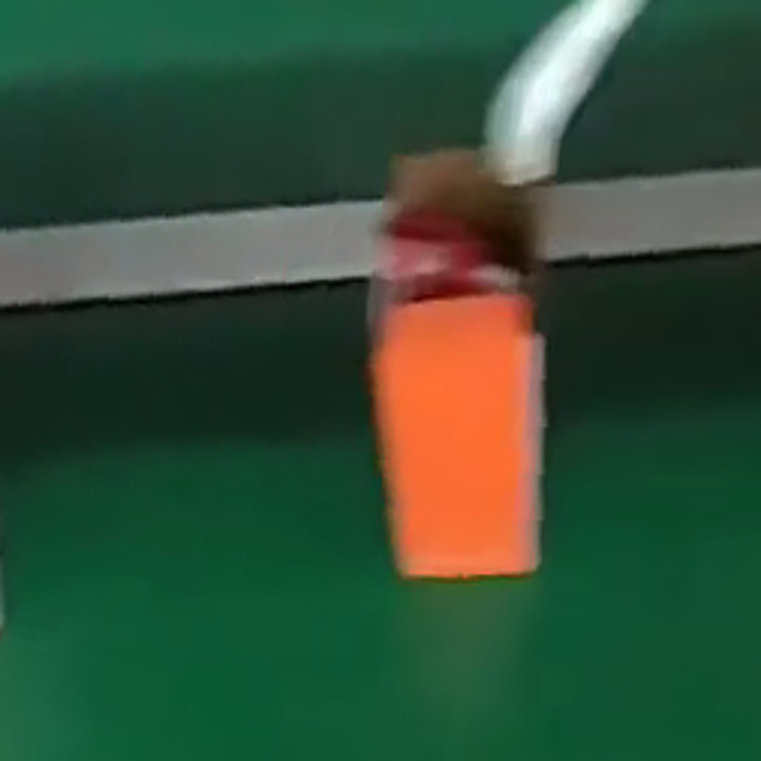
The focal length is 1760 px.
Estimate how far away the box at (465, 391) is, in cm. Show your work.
Edges: (457, 149), (455, 579)
Real size ≈ 16.7 cm
Apparent size = √((457 - 455)² + (579 - 149)²) = 430 px
Depth = focal length · real size / apparent size = 1760 · 16.7 / 430 = 68.4 cm
